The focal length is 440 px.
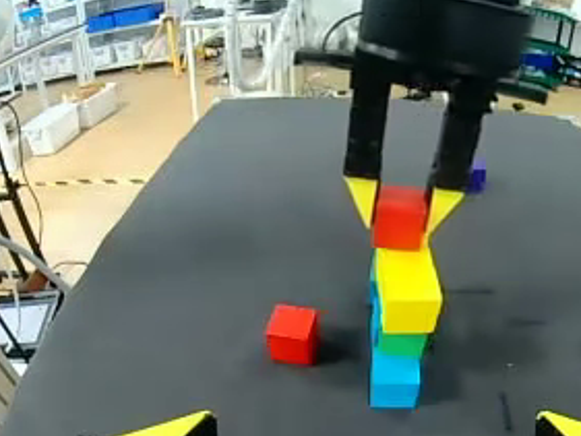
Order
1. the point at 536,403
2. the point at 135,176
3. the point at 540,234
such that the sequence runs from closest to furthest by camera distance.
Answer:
the point at 536,403, the point at 540,234, the point at 135,176

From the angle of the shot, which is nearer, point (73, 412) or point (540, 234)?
point (73, 412)

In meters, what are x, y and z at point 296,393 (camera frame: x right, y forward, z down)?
(0.001, 0.285, 0.120)

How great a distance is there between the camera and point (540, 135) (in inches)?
24.86

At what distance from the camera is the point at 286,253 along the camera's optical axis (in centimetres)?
41.5

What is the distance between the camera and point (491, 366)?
0.284 m

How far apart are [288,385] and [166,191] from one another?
325mm

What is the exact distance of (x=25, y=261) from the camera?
170.6 centimetres

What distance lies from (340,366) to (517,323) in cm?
15.3

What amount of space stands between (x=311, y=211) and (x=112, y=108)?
3.268 m

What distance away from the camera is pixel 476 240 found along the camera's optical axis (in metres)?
0.410

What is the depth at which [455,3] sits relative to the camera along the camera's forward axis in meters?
0.143

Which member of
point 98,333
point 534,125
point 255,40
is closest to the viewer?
point 98,333

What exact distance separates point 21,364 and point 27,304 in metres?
0.162

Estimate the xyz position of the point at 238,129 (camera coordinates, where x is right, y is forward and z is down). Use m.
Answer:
(-0.084, 0.678, -0.139)

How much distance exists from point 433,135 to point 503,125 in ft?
0.490

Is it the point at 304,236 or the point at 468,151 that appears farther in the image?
the point at 304,236

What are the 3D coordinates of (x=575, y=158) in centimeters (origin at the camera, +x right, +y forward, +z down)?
(42.9, 56.5, -10.5)

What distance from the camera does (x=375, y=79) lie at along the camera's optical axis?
8.59 inches

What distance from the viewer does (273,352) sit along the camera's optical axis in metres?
0.304

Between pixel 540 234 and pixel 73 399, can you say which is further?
pixel 540 234

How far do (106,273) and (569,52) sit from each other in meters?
4.790

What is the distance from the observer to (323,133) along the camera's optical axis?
2.119 ft
